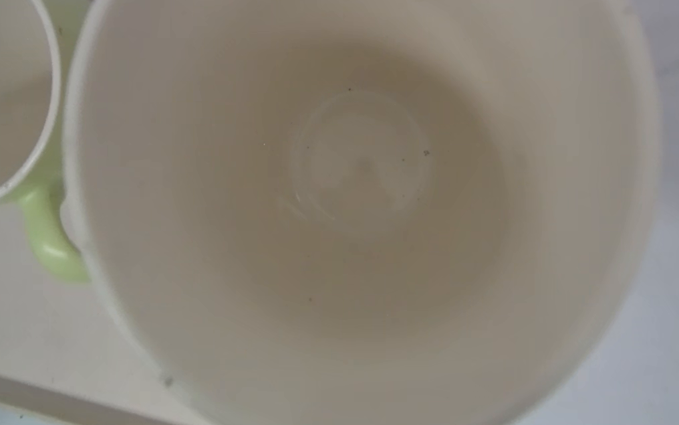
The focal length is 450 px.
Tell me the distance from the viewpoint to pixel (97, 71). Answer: 0.062 meters
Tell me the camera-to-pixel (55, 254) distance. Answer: 0.162 meters
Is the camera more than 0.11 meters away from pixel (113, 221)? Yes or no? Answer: no
